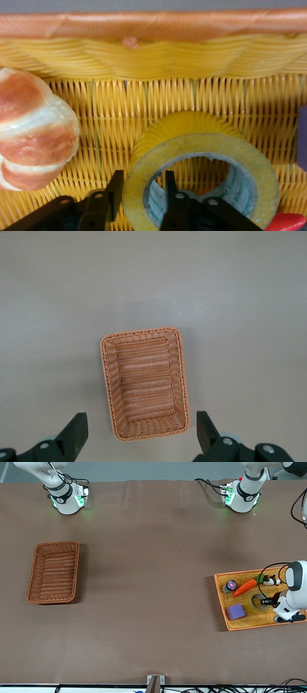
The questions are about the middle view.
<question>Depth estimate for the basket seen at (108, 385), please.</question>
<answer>The basket seen at (108, 385) sits about 57.0 cm away.</answer>
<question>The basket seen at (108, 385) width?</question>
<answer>24.3 cm, roughly.</answer>
